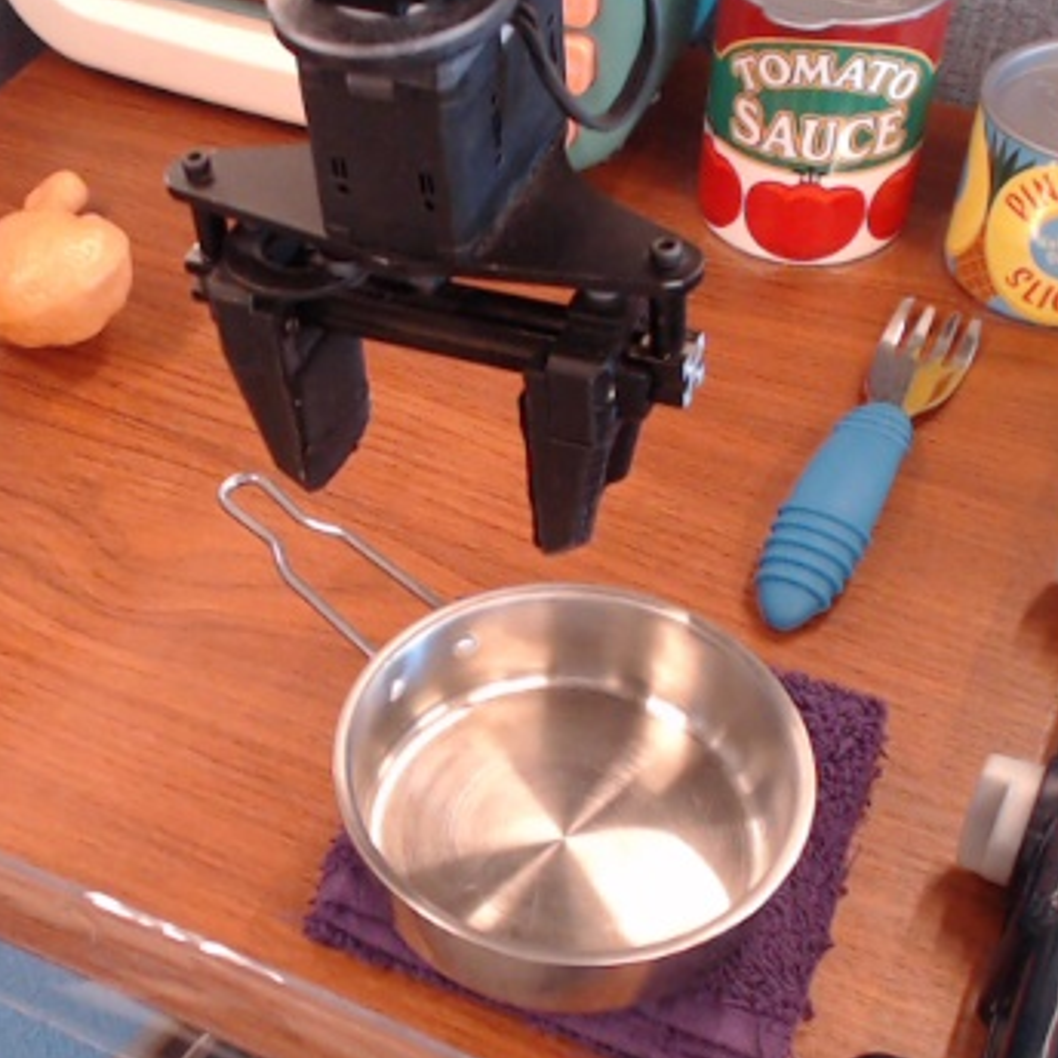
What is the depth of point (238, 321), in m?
0.344
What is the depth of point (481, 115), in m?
0.301
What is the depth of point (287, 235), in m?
0.344
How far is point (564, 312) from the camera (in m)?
0.329
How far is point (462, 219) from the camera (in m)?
0.307
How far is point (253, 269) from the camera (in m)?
0.341
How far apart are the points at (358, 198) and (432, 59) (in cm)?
3.7
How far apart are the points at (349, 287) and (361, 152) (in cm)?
3.9
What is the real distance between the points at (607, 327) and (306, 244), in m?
0.066
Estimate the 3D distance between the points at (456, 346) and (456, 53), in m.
0.066
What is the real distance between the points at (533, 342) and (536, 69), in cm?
4.6
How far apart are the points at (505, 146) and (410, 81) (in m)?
0.029
